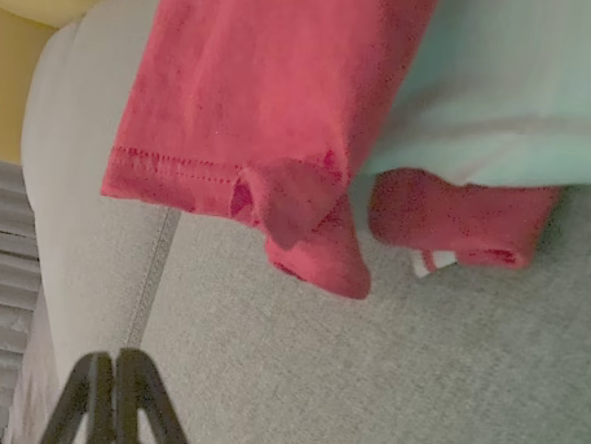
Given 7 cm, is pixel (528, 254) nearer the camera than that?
no
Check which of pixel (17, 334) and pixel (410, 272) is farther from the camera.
pixel (17, 334)
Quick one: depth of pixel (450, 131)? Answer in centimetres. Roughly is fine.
around 16 cm
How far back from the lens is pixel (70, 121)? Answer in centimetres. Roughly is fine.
around 111 cm
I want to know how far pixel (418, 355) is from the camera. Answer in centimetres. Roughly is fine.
around 18 cm
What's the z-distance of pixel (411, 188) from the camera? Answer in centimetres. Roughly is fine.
around 17 cm
